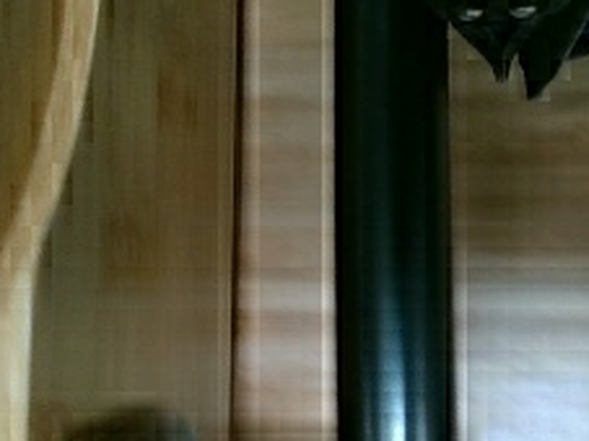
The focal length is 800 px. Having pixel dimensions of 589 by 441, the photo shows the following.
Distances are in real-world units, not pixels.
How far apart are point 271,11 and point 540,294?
0.344 ft

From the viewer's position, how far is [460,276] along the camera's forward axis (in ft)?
0.683

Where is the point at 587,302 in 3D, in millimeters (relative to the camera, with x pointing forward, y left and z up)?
(200, -75, -21)

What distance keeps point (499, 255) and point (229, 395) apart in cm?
7.8

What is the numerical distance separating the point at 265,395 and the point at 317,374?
0.047ft

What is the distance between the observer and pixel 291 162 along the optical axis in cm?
21.3

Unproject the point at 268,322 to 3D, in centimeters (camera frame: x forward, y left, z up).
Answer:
(20.9, 0.7, -2.7)

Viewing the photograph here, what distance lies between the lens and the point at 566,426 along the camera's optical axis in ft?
0.648

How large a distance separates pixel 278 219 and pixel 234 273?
0.018 m

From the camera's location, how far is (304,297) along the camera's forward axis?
0.682ft

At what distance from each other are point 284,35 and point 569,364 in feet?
0.377

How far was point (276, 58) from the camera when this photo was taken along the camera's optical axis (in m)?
0.217

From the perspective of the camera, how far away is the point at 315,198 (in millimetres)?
211

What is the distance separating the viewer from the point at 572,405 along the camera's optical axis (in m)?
0.198

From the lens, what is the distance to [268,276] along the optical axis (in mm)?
211

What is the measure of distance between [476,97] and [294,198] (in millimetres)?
56

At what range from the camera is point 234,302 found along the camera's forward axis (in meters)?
0.210

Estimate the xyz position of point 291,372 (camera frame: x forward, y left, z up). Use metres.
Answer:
(0.206, 0.001, -0.039)
